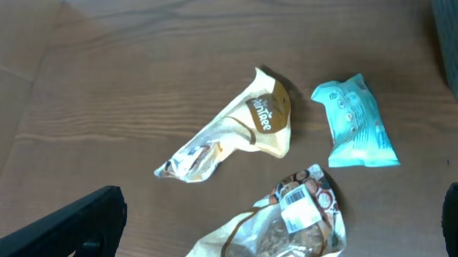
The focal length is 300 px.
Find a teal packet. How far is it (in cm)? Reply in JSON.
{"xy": [361, 143], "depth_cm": 34.1}
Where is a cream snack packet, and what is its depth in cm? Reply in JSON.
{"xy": [248, 127], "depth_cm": 38.2}
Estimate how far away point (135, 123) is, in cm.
50.9
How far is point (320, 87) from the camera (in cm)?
38.8
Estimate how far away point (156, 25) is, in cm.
57.8
